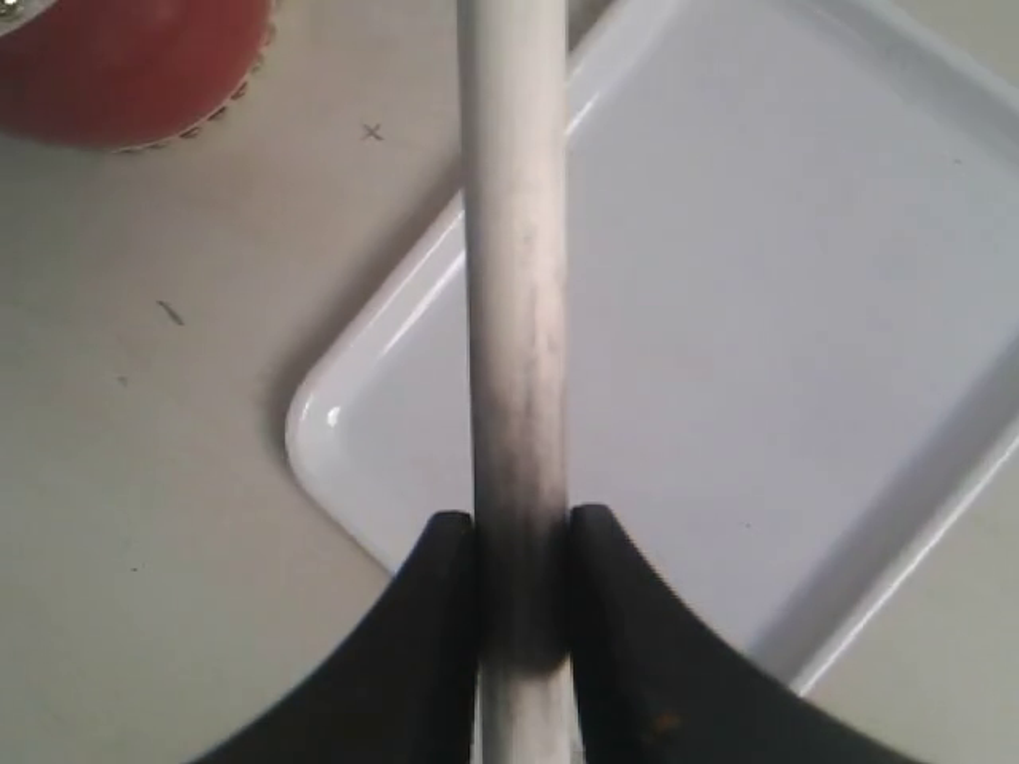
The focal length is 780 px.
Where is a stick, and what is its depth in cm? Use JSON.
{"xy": [511, 38], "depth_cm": 9.0}
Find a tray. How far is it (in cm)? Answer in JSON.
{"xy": [793, 171], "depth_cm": 28.3}
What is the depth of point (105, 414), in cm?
30.8
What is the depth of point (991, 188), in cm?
27.5
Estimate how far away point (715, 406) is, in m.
0.28
